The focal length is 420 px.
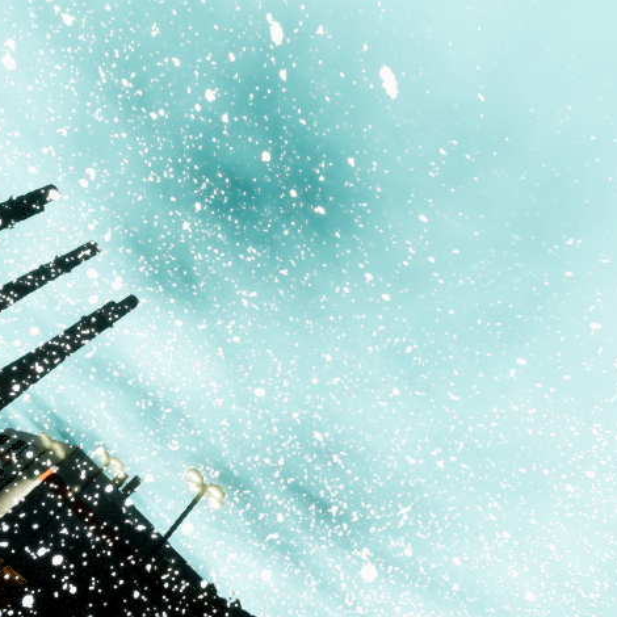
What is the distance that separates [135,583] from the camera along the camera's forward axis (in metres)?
38.2

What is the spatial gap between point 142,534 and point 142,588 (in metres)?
4.71

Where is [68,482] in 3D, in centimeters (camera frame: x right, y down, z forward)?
(-1994, 1466, 3537)

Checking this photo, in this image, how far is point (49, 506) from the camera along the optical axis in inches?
1345

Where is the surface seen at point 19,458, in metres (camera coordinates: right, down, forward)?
(-28.16, 14.82, 41.49)

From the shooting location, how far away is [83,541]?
35.6m

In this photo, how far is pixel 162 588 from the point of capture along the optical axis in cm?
3985

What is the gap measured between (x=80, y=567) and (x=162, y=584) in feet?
27.4

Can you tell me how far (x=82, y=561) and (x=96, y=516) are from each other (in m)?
3.43

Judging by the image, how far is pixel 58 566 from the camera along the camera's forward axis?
34.1 m

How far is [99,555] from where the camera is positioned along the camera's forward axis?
36300mm

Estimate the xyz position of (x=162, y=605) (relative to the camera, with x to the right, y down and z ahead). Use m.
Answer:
(-13.79, 28.29, 39.67)

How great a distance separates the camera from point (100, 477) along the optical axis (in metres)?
36.9

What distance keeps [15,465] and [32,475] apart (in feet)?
19.4

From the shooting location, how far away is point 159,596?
39599mm

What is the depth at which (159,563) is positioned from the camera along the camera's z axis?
131 feet
